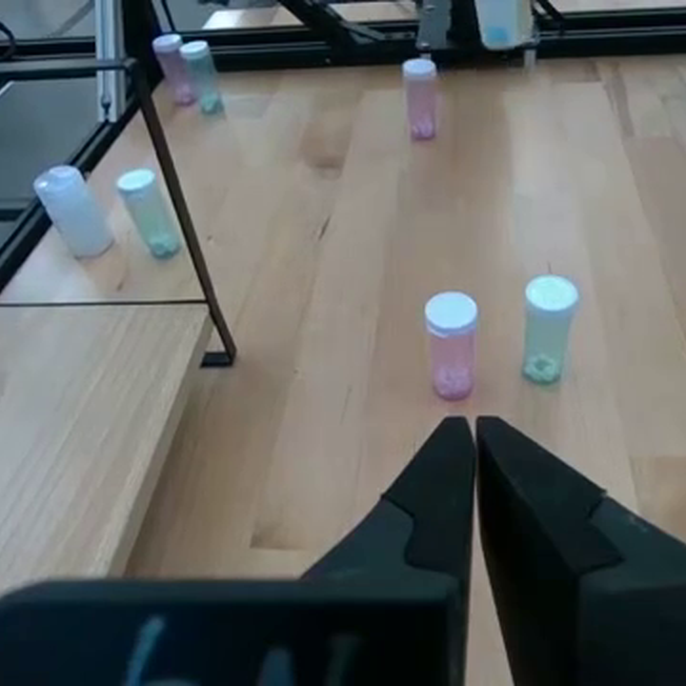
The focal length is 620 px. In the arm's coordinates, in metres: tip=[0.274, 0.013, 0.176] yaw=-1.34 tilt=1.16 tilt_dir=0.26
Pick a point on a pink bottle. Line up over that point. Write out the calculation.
Pink bottle: at (452, 343)
Where the gripper would land: below the image
Offset right in the image ≈ -0.001 m
Offset up in the image ≈ 0.163 m
Image right, in the arm's axes = (cos(yaw), sin(yaw)) = (cos(-1.34), sin(-1.34)) = (0.229, -0.973)
Image up, in the arm's axes = (-sin(yaw), cos(yaw)) = (0.973, 0.229)
Move = offset right × image right + offset up × image up = -0.001 × (0.229, -0.973) + 0.163 × (0.973, 0.229) = (0.158, 0.038) m
Target = tip + move = (0.274, 0.013) + (0.158, 0.038) = (0.432, 0.051) m
Length of the move = √(0.158² + 0.038²) = 0.163 m
Lined up already (within 0.02 m)? 0.163 ≥ 0.02, so no
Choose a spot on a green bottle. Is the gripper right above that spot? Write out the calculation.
Green bottle: at (549, 330)
Where the gripper would land: below the image
Offset right in the image ≈ 0.051 m
Offset up in the image ≈ 0.172 m
Image right, in the arm's axes = (cos(yaw), sin(yaw)) = (cos(-1.34), sin(-1.34)) = (0.229, -0.973)
Image up, in the arm's axes = (-sin(yaw), cos(yaw)) = (0.973, 0.229)
Move = offset right × image right + offset up × image up = 0.051 × (0.229, -0.973) + 0.172 × (0.973, 0.229) = (0.179, -0.010) m
Target = tip + move = (0.274, 0.013) + (0.179, -0.010) = (0.453, 0.003) m
Length of the move = √(0.179² + (-0.010)²) = 0.179 m
Lined up (within 0.02 m)? 0.179 ≥ 0.02, so no
